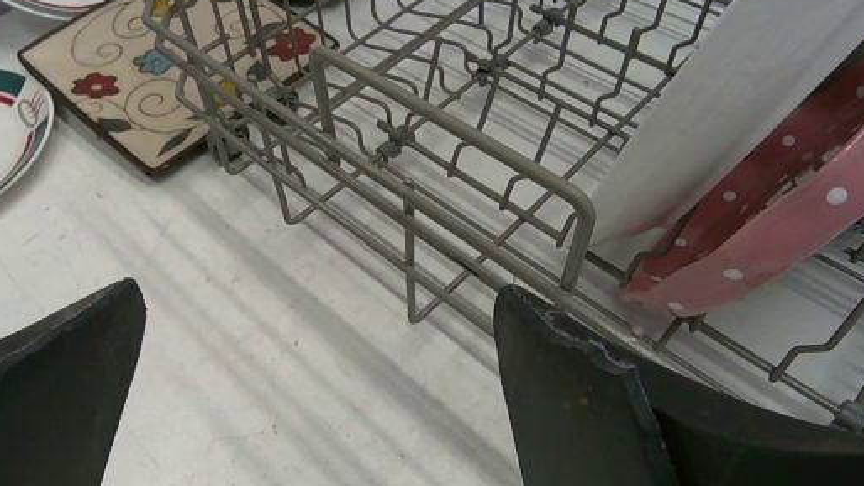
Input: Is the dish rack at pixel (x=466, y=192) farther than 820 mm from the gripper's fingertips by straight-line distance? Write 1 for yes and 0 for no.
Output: 0
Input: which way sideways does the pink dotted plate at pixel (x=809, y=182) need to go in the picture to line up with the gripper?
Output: left
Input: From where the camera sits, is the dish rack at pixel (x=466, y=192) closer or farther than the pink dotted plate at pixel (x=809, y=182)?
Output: farther
